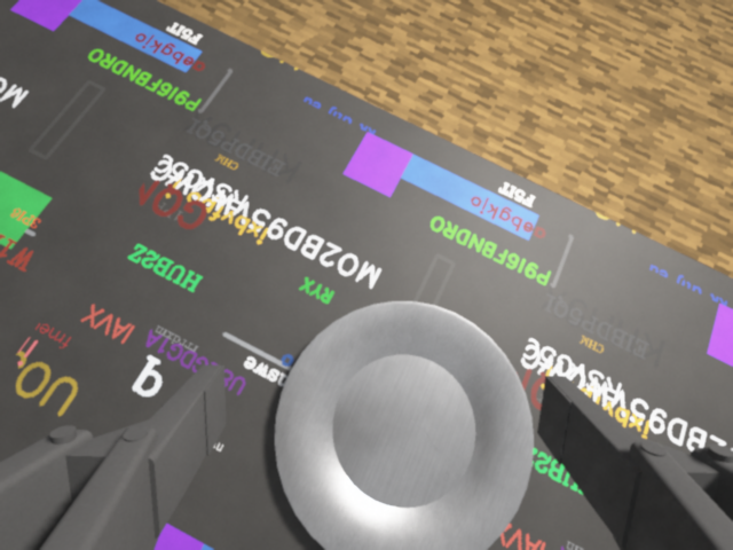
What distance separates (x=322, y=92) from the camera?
1.437ft

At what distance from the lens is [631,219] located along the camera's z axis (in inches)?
53.46

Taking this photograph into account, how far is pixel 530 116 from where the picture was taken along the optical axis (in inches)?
56.39

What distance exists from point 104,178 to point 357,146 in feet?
0.780

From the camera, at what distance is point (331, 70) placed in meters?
1.416

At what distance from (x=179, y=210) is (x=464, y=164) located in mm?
277

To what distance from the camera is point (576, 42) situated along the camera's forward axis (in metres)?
1.534

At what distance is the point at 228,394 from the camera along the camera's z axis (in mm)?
352

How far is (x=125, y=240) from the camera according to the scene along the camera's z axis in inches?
14.95

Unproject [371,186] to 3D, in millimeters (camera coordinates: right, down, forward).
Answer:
(5, -86, 414)

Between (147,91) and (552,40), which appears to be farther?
(552,40)

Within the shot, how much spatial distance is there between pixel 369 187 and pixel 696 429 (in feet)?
1.197

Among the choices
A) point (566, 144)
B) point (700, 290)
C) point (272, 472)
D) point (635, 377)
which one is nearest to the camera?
point (272, 472)

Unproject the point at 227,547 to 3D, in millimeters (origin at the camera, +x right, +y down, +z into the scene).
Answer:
(-105, 206, 323)

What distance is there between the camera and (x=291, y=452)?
33.2 centimetres

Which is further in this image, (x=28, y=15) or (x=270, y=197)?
(x=28, y=15)

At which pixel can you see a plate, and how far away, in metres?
(403, 432), 0.352 metres

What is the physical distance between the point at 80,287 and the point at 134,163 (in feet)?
0.403
